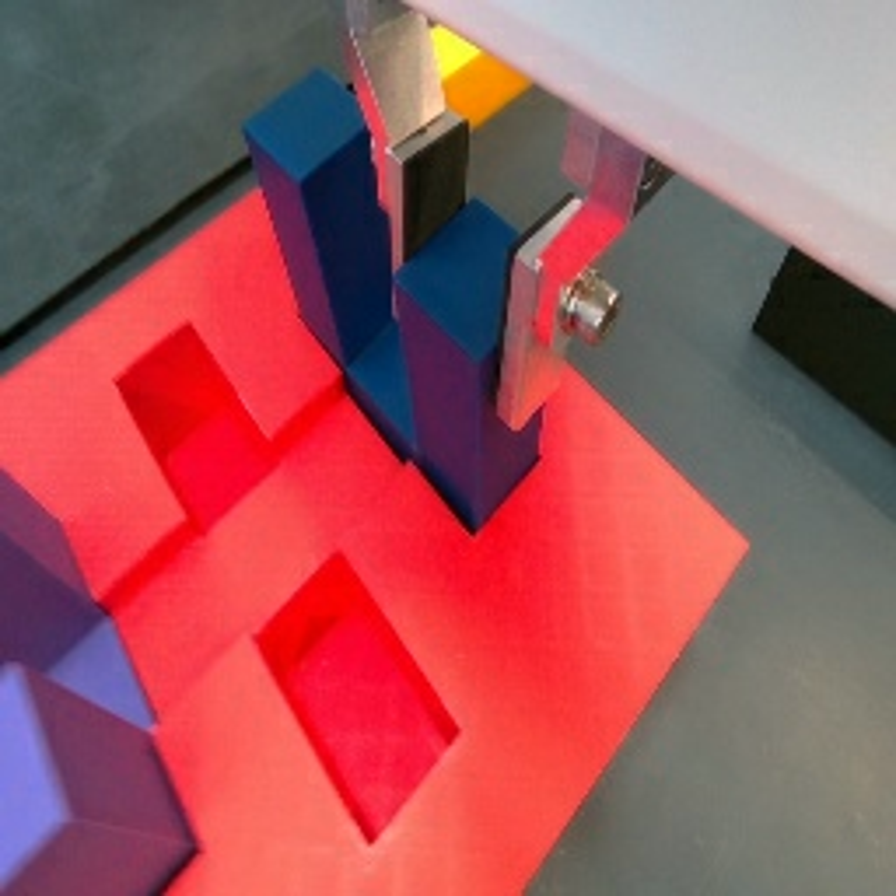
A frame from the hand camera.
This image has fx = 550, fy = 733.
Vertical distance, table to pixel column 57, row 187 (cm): 3
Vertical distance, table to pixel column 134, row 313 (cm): 5
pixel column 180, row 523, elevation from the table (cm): 5
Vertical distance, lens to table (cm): 22
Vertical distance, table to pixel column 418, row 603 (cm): 5
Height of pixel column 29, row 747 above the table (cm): 11
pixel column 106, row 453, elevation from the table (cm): 5
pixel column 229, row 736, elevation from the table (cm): 5
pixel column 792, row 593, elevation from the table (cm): 0
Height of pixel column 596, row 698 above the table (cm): 5
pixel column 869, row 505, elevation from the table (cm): 0
